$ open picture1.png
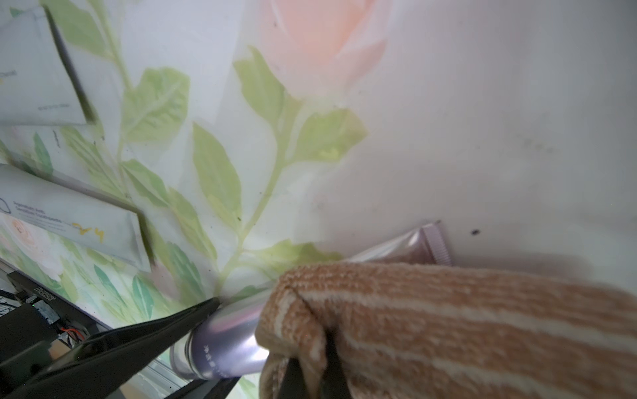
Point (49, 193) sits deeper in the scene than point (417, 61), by 0.113 m.
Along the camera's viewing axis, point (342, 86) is 0.072 m out.
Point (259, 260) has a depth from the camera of 0.121 m.
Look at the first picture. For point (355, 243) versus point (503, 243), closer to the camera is point (503, 243).
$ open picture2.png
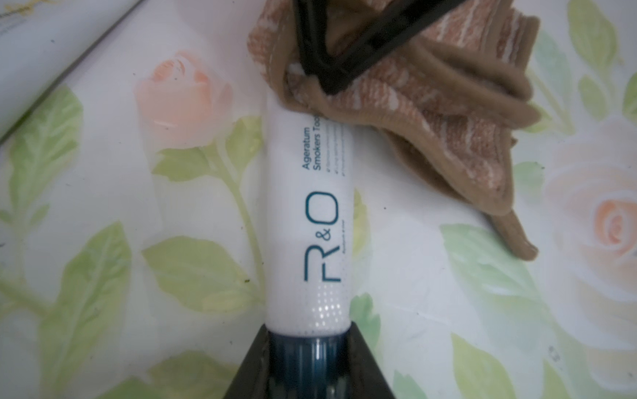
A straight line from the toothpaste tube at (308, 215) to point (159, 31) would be 0.118 m long.
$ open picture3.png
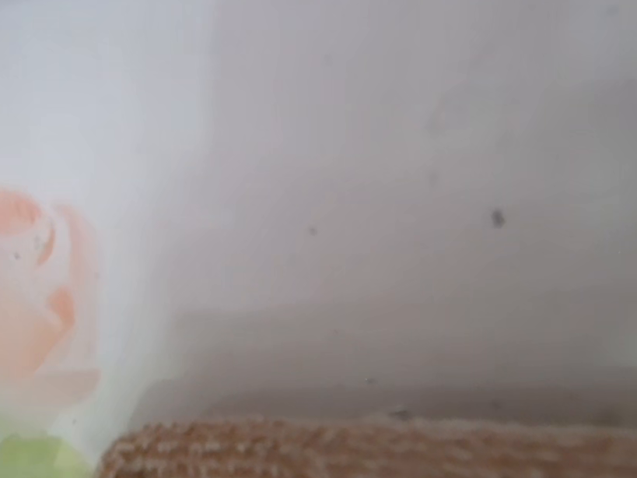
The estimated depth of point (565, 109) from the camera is 0.077 m.
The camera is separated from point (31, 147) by 0.080 m.
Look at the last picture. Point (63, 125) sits 0.079 m from the camera.
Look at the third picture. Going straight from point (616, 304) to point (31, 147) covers 0.090 m.
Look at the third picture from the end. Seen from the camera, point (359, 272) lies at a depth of 0.081 m.
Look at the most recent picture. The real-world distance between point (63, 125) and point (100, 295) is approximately 0.028 m.
